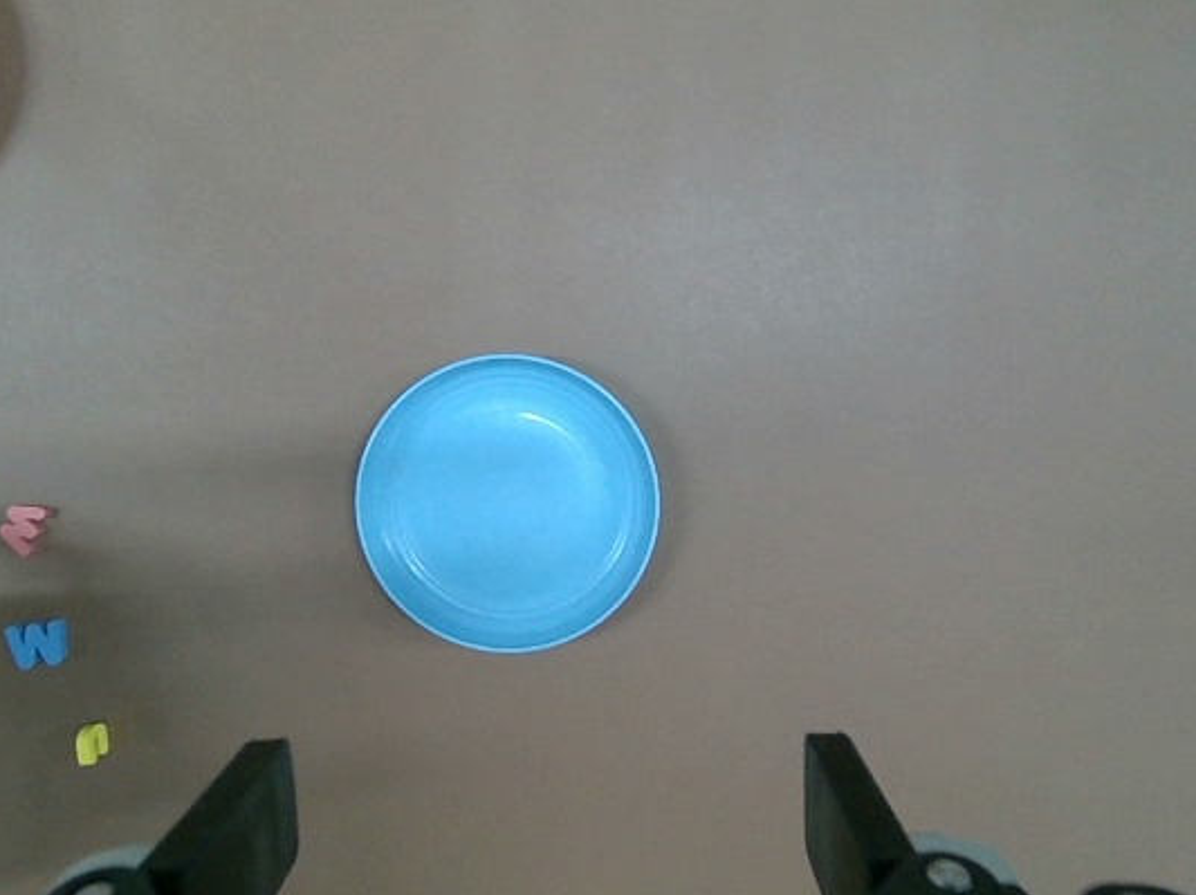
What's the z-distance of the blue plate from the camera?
58 centimeters
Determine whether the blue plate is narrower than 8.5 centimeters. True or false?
false
